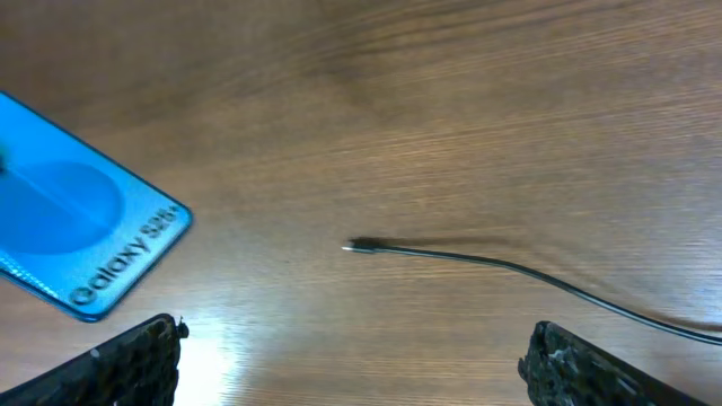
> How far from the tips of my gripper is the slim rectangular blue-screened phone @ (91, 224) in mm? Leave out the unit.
161
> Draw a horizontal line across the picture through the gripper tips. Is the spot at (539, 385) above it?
no
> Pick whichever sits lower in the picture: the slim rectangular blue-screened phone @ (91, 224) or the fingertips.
the fingertips
